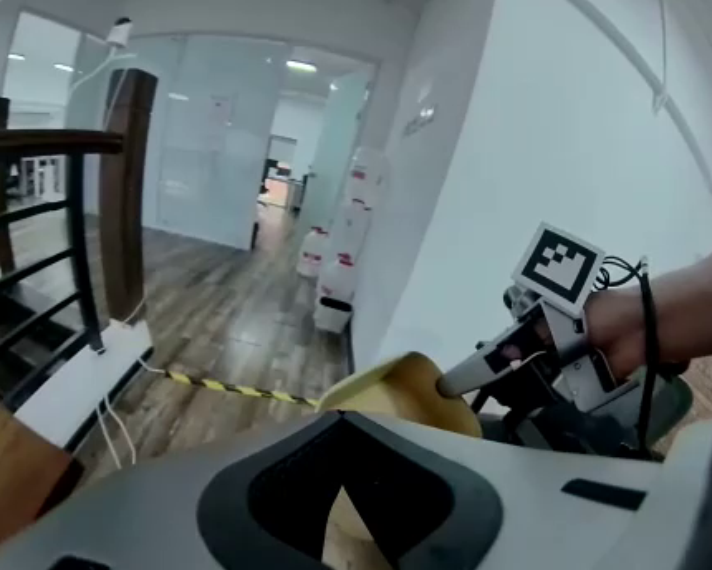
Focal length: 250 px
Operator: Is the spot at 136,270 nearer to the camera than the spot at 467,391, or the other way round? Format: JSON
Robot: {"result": "spot at 467,391"}
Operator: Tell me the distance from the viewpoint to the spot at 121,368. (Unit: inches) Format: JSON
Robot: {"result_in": 32.2}
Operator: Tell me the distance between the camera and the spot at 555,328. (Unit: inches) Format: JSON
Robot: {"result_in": 7.1}
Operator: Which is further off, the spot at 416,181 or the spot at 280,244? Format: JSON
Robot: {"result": "spot at 280,244"}
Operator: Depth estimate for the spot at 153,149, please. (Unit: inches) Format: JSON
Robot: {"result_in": 85.0}
